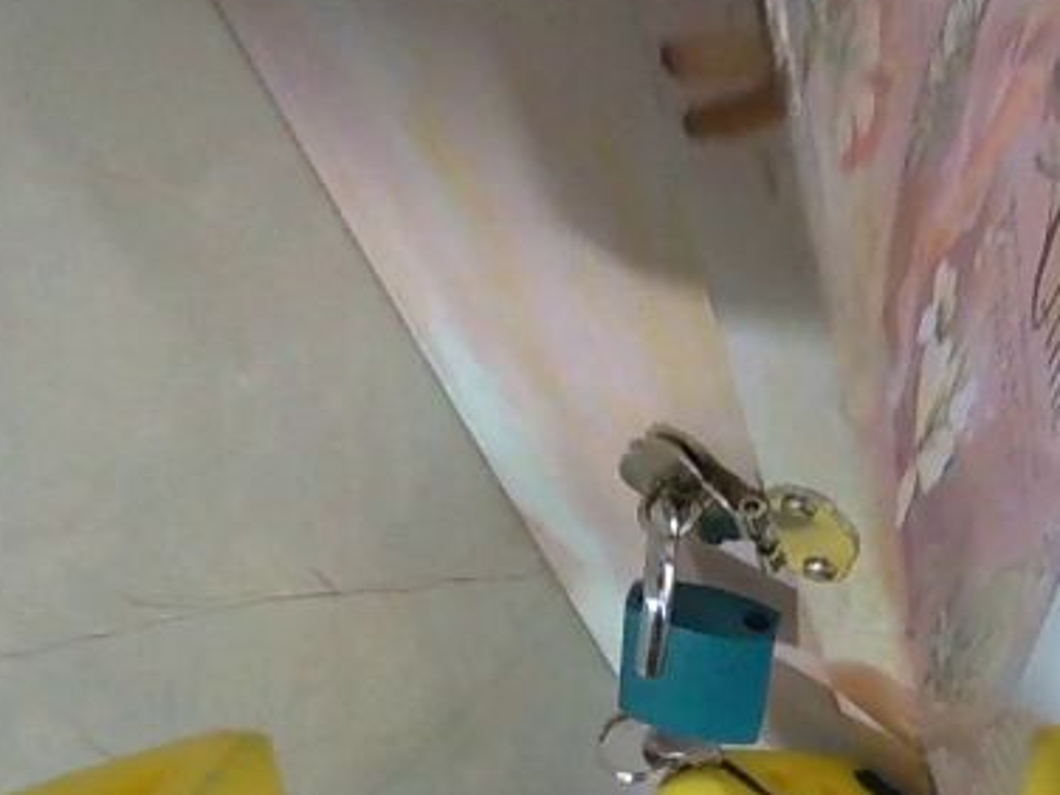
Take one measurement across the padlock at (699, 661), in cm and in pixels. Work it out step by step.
True size ≈ 2.4 cm
Edge pixels: (623, 648), (767, 674)
Size in pixels = √((767 − 623)² + (674 − 648)²) = 146 px
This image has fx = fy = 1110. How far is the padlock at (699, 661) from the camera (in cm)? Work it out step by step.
Depth = focal length × true size ÷ size in pixels = 1110 × 2.4 ÷ 146 = 18.2 cm
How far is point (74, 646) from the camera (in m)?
0.15
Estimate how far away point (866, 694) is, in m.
0.19
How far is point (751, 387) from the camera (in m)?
0.14
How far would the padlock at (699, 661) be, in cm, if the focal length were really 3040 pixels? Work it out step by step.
Depth = focal length × true size ÷ size in pixels = 3040 × 2.4 ÷ 146 = 50.0 cm
